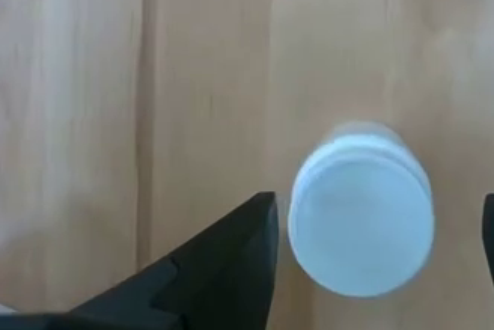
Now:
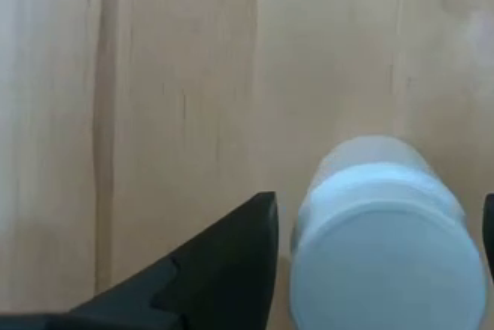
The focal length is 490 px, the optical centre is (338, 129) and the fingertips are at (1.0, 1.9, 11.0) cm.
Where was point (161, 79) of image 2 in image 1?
[192, 85]
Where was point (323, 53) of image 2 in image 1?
[324, 58]
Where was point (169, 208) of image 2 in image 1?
[198, 192]
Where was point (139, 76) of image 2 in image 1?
[173, 83]
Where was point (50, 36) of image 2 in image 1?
[100, 50]
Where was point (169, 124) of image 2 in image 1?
[198, 121]
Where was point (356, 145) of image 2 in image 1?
[348, 128]
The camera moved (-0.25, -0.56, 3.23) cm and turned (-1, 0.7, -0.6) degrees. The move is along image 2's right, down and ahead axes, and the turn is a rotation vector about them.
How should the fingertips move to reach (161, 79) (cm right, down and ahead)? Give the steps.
In image 1: (192, 85)
Lens distortion: small
Without the rotation = (192, 85) rotated by (1, -0.7, 0.6) degrees = (186, 75)
Disparity in x = 186 - 161 = 25 px
Pixels from centre = 186 - 338 = -152 px
Depth = (focal length * move right - pixels from centre * move ahead) / disparity = (490 * (-0.25) - (-152) * 3.23) / 25 = (-122.5 - (-490.96)) / 25 = 368.46 / 25 = 14.7 cm
Right of the camera = (x - centre x) * depth / focal length = (161 - 338) * 14.7 / 490 = -5.3 cm
Down from the camera = (y - centre y) * depth / focal length = (79 - 129) * 14.7 / 490 = -1.5 cm
From the fingertips = (right, down, depth) - fingertips = (-5.3, -1.5, 14.7) - (1.0, 1.9, 11.0) = (-6.3, -3.4, 3.7) cm
Between the fingers? no
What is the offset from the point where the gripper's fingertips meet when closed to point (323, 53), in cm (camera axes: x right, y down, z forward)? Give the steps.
In image 1: (324, 58)
Lens distortion: small
Without the rotation = (324, 58) rotated by (1, -0.7, 0.6) degrees = (319, 49)
Disparity in x = 319 - 323 = -4 px, too small to triangulate
Estimated depth: about 15.1 cm
Right of the camera = (x - centre x) * depth / focal length = (323 - 338) * 15.1 / 490 = -0.5 cm
Down from the camera = (y - centre y) * depth / focal length = (53 - 129) * 15.1 / 490 = -2.3 cm
From the fingertips = (right, down, depth) - fingertips = (-0.5, -2.3, 15.1) - (1.0, 1.9, 11.0) = (-1.5, -4.2, 4.1) cm
Between the fingers? no
